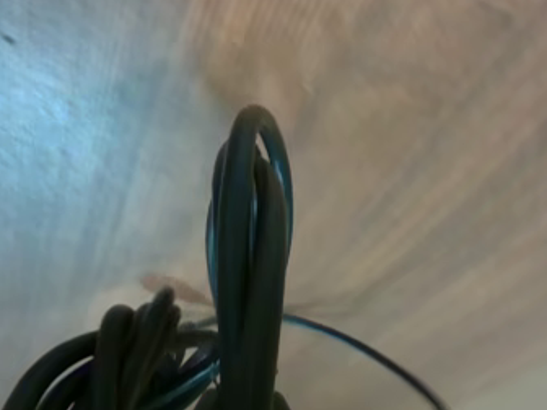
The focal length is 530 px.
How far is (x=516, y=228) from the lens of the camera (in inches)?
11.35

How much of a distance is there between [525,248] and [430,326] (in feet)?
0.33

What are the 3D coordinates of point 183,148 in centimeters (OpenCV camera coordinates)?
(-3.6, -2.2, 20.6)

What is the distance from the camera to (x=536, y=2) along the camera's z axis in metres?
0.18

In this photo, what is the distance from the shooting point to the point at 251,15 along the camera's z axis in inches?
6.51

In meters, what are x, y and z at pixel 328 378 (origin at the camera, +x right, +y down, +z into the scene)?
(0.046, 0.147, 0.444)

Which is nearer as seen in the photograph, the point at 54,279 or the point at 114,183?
the point at 114,183

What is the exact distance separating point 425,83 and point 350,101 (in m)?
0.03

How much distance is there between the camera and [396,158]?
0.23 m

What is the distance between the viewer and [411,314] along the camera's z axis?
36.1 centimetres

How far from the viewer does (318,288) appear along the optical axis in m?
0.31

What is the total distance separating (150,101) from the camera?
0.19 metres

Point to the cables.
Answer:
(248, 266)

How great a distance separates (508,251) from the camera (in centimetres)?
30.9

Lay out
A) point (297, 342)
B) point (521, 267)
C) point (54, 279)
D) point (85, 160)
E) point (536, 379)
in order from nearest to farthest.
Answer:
point (85, 160)
point (54, 279)
point (521, 267)
point (297, 342)
point (536, 379)

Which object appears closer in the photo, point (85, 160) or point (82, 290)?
point (85, 160)

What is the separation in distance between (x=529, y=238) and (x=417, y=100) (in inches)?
5.62

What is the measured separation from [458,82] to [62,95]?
5.55 inches
